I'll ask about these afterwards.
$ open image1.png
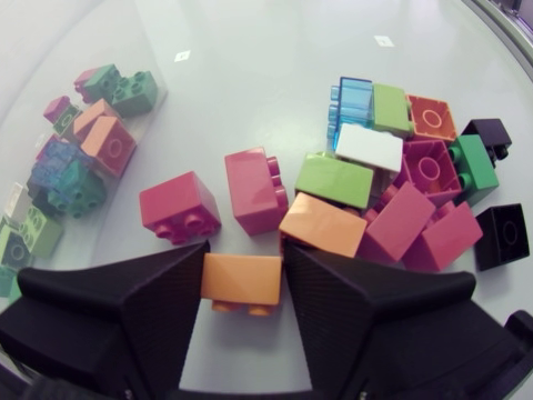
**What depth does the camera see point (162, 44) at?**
22.7 centimetres

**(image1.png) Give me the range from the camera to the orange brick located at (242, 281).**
9.8 centimetres

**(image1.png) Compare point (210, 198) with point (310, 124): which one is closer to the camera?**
point (210, 198)

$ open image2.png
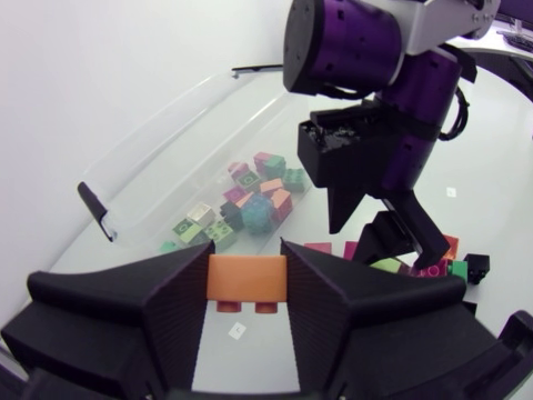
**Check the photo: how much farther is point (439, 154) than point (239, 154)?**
12.7 centimetres

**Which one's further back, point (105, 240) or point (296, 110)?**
point (105, 240)

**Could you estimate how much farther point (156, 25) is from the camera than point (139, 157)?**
20.2 centimetres

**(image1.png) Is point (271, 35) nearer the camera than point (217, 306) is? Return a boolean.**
false

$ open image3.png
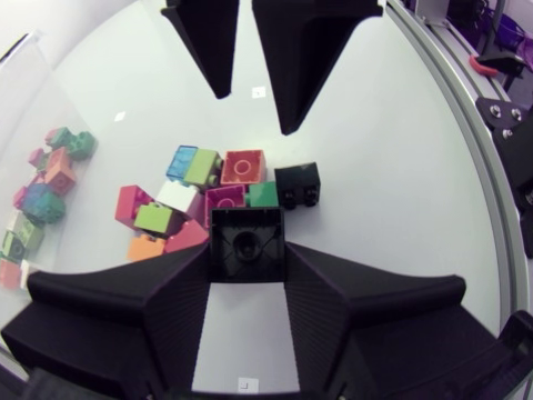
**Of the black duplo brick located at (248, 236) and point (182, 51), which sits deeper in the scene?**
point (182, 51)

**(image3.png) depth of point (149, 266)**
6.5 centimetres

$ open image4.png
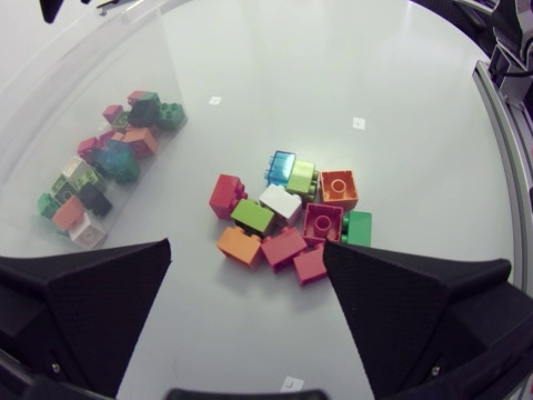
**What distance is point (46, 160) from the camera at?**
14.2 centimetres

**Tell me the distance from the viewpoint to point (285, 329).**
18.8 centimetres

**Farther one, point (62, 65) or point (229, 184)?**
point (229, 184)

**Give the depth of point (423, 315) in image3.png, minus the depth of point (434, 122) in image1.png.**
-8.2 centimetres

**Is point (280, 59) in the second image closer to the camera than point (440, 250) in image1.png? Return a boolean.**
false

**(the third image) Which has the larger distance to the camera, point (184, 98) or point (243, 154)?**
point (184, 98)

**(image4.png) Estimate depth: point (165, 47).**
22.2 centimetres

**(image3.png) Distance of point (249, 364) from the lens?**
15.6 centimetres

